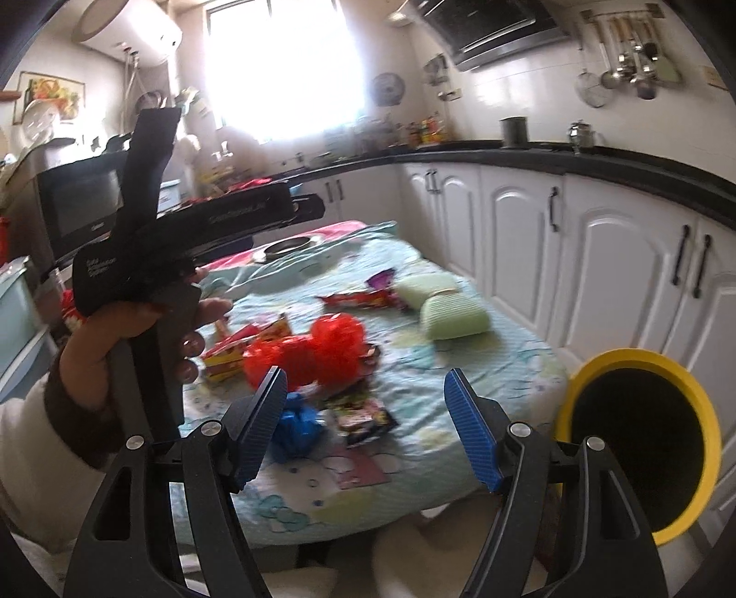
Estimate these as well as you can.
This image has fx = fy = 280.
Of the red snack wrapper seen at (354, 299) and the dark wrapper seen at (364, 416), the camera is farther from the red snack wrapper.
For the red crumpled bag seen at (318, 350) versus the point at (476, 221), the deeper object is the point at (476, 221).
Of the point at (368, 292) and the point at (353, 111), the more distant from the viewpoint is the point at (353, 111).
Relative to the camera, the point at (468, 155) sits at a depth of 35.7 inches.
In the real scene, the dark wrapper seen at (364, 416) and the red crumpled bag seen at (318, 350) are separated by 3.2 inches, point to point.
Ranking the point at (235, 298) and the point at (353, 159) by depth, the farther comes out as the point at (353, 159).
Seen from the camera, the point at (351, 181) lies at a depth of 63.1 inches.
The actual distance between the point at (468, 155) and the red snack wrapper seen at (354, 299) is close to 33.2 inches.
